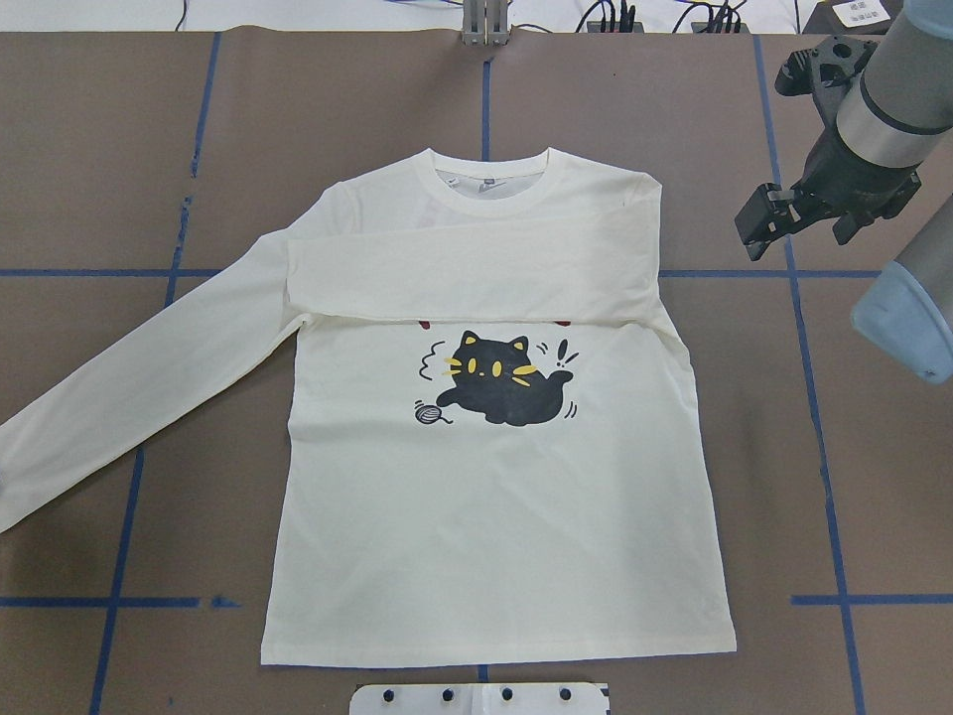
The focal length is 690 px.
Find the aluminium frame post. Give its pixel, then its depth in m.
(484, 23), 0.994 m
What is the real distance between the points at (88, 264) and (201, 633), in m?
0.49
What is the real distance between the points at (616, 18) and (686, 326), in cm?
56.3
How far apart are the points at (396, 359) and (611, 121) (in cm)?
46.1
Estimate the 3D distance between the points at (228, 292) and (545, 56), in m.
0.57
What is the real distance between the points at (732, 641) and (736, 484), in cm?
17.1
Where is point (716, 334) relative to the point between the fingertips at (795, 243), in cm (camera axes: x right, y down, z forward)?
-2.4, 8.4, 18.0
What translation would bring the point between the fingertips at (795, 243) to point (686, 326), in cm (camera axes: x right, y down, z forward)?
-6.0, 7.4, 18.3
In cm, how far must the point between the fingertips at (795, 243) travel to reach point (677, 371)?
21.9
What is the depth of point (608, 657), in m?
0.74
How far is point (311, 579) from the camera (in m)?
0.76
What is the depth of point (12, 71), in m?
1.01
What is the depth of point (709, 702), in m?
0.73
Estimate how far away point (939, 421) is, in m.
0.83
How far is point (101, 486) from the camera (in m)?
0.80
